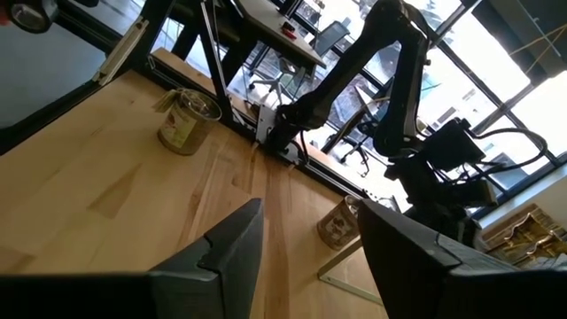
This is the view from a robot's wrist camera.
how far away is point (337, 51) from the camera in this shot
Point (337, 51) sits about 349.6 centimeters away.
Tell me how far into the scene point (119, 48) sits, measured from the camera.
Approximately 51.3 centimeters.
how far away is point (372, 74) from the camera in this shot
Point (372, 74) sits about 365.2 centimeters away.
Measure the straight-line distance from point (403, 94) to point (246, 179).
About 33.5 centimeters.
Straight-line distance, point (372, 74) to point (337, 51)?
Close to 54.4 centimeters.
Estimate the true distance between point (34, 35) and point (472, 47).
Just about 417.9 centimeters.
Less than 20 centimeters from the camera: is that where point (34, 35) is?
No
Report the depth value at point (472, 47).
Around 348.3 centimeters.
